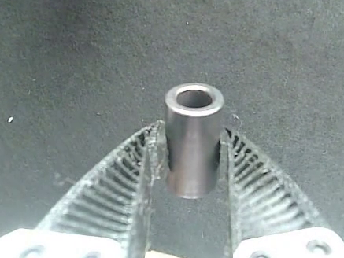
distance camera the grey metal sleeve at x=193, y=147
roughly 4.7 inches

Do you know how wide the grey metal sleeve at x=193, y=147 is?
roughly 0.7 inches

What's the overall length of the grey metal sleeve at x=193, y=147?
roughly 1.6 inches

